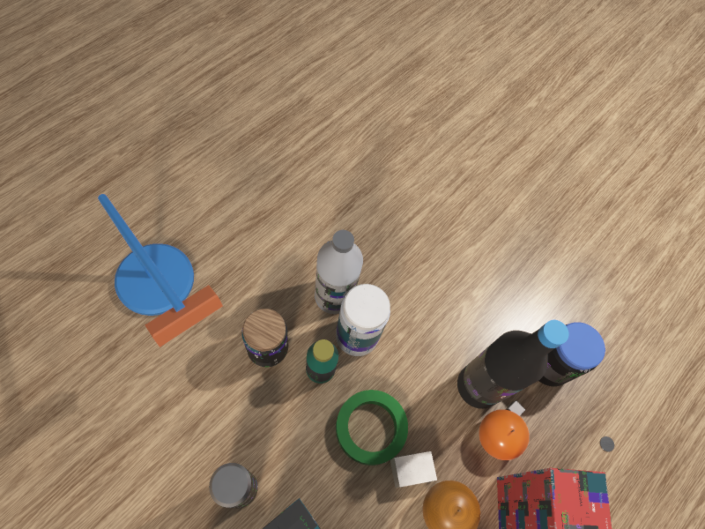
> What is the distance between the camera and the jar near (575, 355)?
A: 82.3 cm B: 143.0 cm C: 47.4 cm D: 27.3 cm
A
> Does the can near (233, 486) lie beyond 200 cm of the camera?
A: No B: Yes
A
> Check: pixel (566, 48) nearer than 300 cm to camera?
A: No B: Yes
B
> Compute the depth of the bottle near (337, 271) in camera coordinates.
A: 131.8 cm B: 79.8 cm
B
